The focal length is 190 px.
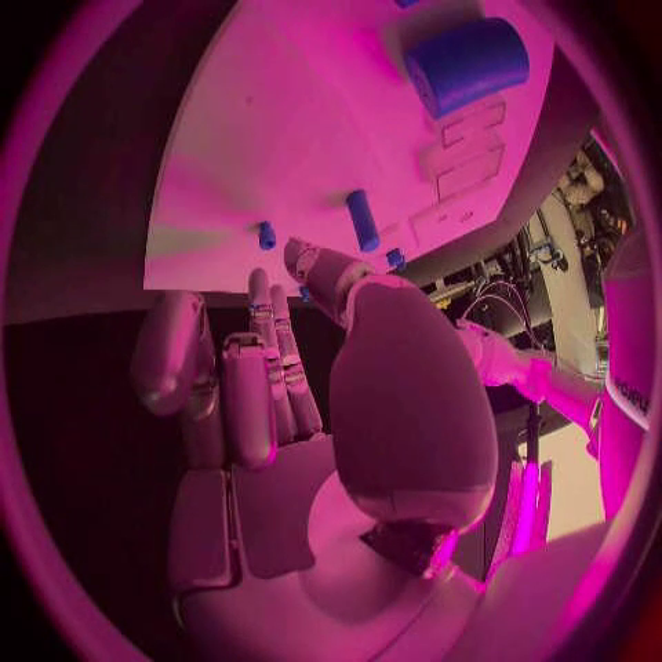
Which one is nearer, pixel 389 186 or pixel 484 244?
pixel 389 186

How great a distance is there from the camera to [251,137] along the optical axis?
0.07 m

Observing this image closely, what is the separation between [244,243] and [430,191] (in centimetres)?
19.0

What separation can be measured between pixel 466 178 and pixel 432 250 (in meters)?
0.23

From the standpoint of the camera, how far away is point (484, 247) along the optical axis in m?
0.40

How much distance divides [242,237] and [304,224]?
0.180ft

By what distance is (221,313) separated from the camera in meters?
0.29

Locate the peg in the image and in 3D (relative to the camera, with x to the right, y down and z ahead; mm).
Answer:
(362, 217), at (26, -65, 124)

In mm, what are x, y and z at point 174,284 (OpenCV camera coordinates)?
(-167, -39, 160)

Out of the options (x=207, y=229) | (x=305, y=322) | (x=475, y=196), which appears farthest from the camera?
(x=305, y=322)

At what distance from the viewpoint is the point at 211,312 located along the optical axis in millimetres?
275

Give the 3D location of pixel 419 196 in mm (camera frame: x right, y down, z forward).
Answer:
(97, -111, 161)

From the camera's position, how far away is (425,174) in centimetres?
13.2

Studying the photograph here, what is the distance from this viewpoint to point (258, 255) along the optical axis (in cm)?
17.5

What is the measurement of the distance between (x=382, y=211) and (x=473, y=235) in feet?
0.93

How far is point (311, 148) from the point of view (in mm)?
91

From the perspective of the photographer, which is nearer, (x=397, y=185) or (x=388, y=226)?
(x=397, y=185)

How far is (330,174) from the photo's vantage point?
11.3 cm
